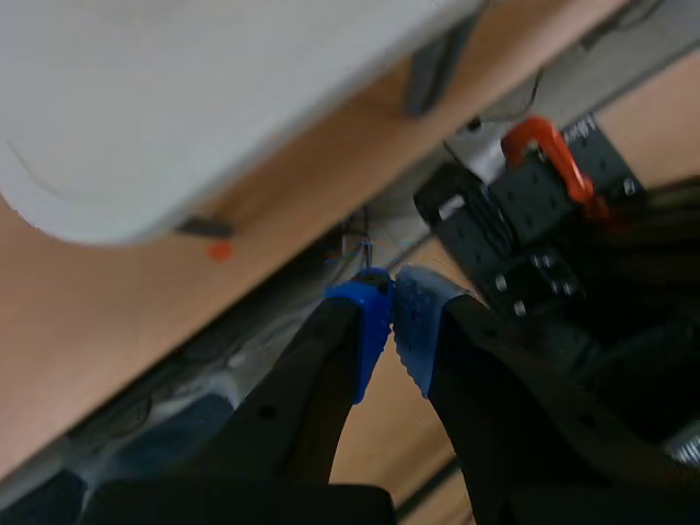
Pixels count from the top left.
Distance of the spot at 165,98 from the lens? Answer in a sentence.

Looking through the camera, the spot at 165,98 is about 222 mm away.

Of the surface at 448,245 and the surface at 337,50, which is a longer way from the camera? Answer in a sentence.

Between the surface at 448,245 and the surface at 337,50, the one lying at greater depth is the surface at 448,245.

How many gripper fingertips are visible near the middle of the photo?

Two

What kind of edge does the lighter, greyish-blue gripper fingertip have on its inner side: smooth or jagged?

Jagged

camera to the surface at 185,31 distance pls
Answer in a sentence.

In camera coordinates, the surface at 185,31 has a depth of 221 mm.

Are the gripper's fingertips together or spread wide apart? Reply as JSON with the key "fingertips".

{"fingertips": "together"}

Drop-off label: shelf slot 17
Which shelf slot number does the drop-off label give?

The drop-off label gives shelf slot 17.

